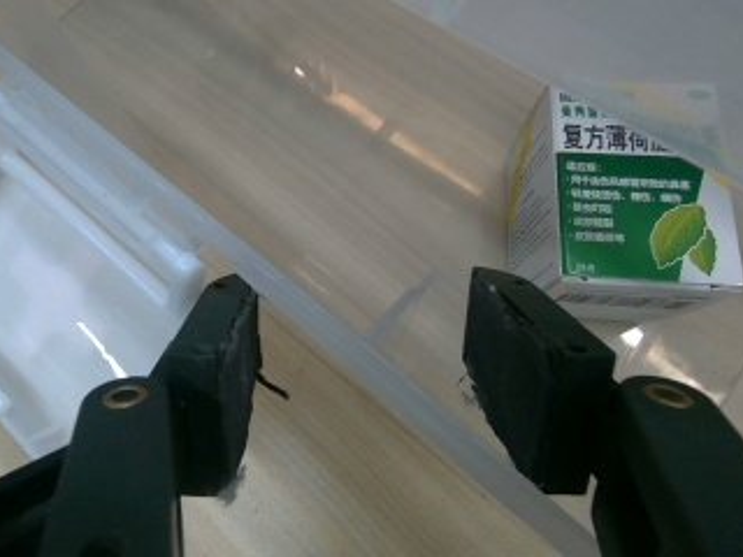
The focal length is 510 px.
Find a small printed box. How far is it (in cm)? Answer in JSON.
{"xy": [623, 230], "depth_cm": 13.2}
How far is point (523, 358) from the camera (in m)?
0.079
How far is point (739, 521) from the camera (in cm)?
4.8
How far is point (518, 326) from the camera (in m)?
0.081
